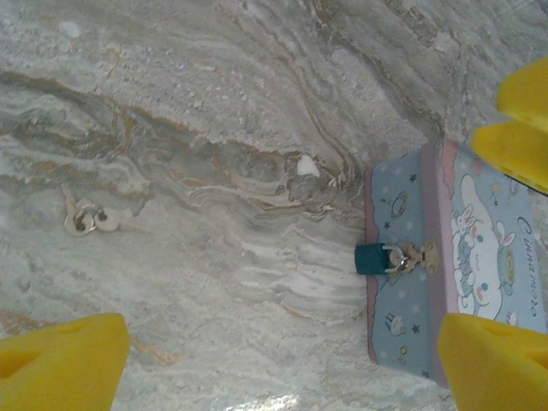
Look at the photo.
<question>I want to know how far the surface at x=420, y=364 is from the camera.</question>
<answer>22.6 centimetres</answer>
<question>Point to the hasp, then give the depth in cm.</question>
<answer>x=417, y=255, 23.9 centimetres</answer>
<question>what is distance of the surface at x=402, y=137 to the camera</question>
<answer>33.9 centimetres</answer>
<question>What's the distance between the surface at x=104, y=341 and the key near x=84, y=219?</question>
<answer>12.3 centimetres</answer>
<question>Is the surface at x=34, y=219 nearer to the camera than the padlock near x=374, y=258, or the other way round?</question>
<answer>The surface at x=34, y=219</answer>
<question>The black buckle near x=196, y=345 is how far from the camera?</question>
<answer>I can't see the black buckle here.</answer>
